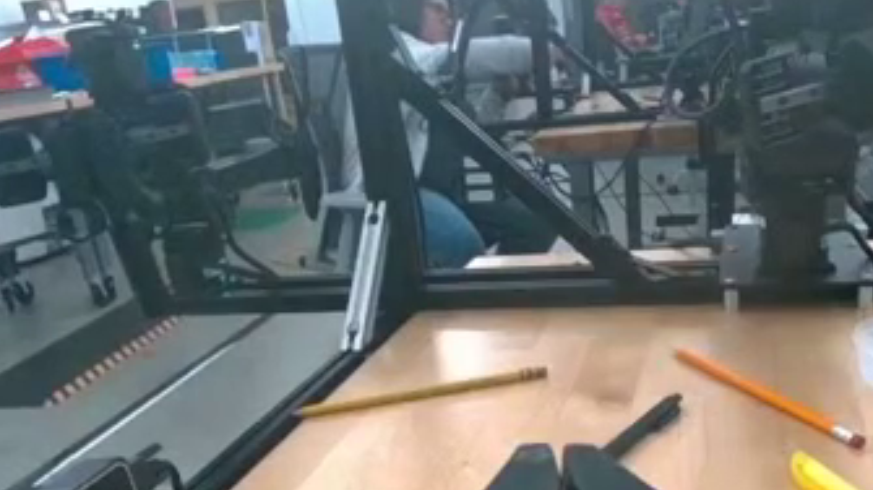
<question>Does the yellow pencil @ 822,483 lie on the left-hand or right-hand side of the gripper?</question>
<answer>It's right for the yellow pencil @ 822,483.</answer>
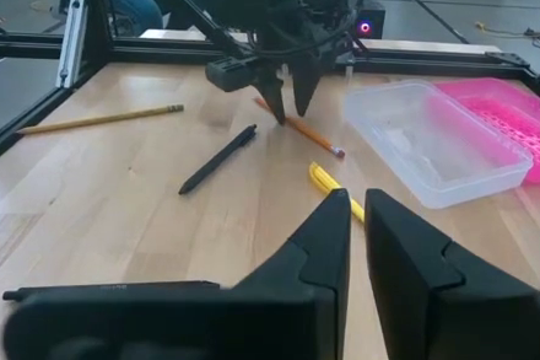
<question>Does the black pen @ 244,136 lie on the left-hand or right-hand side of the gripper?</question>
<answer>It's left for the black pen @ 244,136.</answer>
